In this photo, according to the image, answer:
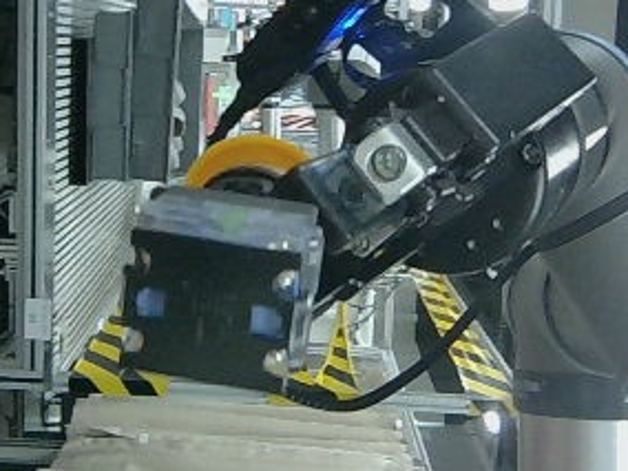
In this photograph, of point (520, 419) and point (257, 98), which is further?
point (520, 419)

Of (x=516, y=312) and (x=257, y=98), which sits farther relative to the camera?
(x=516, y=312)

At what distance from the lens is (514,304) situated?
1.727 ft

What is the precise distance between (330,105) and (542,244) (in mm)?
126

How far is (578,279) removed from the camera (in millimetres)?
464

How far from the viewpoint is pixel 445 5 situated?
0.411 m

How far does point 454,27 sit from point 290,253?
157 mm

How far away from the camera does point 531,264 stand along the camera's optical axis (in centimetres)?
50.6

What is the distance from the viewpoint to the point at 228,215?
0.306 metres

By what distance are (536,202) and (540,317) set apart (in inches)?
5.63

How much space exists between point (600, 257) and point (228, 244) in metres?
0.214

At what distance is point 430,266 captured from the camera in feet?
1.262

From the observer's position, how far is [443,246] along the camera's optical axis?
1.245 feet

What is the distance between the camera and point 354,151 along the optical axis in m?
0.318

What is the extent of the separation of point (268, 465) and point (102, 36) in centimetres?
105.0

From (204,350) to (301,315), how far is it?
0.031 meters

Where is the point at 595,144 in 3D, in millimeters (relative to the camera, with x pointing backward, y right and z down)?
(-432, 117, -38)

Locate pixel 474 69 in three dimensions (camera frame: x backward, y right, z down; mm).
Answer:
(-355, 55, -58)

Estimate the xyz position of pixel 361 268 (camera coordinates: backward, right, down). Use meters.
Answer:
(-0.362, 0.017, 0.011)

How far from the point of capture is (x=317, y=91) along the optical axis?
1.440ft
